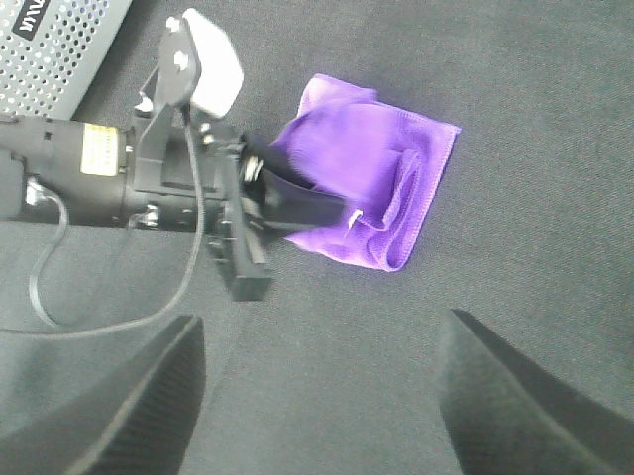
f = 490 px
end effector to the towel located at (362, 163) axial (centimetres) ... 29.2
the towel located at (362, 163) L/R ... right
